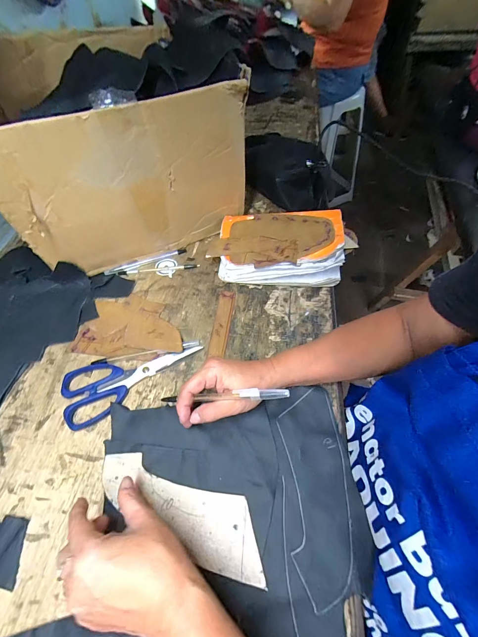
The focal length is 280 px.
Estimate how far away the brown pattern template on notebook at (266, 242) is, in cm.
45.6
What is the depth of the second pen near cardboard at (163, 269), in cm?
49.2
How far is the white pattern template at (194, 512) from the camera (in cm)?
29.3
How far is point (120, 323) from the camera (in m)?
0.418
